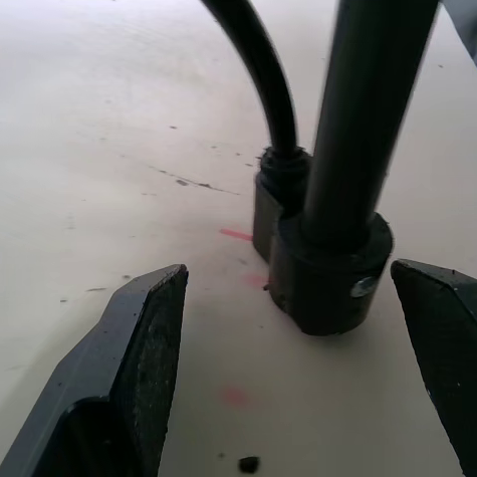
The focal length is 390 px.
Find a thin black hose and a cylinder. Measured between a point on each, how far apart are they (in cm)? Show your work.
Thin black hose: pixel (234, 12), depth ≈ 7.1 cm
Cylinder: pixel (349, 115), depth ≈ 6.7 cm
Gap across the image ≈ 2.8 cm
Depth gap = 7.1 - 6.7 = 0.4 cm
Straight-line distance = sqrt(gap across the image^2 + depth gap^2) = sqrt(2.8^2 + 0.4^2) = 2.8 cm
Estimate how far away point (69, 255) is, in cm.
10.9
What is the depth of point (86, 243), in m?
0.113
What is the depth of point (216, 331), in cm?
10.0
